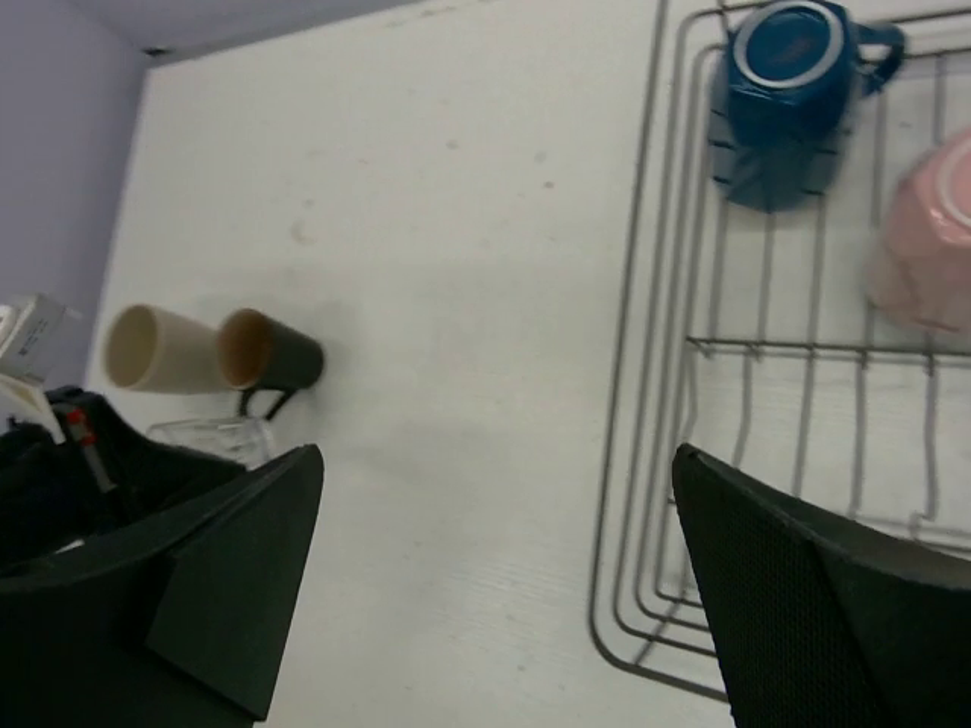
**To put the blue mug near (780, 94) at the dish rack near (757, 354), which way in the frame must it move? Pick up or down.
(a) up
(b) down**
b

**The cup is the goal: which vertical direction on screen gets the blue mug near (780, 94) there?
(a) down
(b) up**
a

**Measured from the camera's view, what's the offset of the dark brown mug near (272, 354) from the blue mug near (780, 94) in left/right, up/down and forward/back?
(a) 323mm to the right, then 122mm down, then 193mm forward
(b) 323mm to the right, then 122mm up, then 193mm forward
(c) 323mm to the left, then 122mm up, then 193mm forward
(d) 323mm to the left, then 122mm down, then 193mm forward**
d

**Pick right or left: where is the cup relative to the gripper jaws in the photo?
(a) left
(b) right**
b

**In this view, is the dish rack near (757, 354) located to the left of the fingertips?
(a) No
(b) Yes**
a

